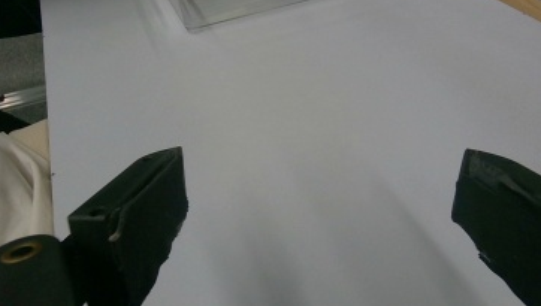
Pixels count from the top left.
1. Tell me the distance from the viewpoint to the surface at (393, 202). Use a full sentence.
In this image, the depth of the surface at (393, 202) is roughly 21.5 cm.
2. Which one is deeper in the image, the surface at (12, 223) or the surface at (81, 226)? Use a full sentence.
Depth comparison of the surface at (81, 226) and the surface at (12, 223): the farther is the surface at (12, 223).
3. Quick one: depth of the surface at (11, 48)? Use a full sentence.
The surface at (11, 48) has a depth from the camera of 129.0 cm.
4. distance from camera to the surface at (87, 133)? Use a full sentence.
The camera sees the surface at (87, 133) at a depth of 26.8 cm.
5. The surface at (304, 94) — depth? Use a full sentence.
The estimated depth of the surface at (304, 94) from the camera is 28.4 cm.
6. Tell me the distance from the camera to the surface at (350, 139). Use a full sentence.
In camera coordinates, the surface at (350, 139) has a depth of 25.0 cm.
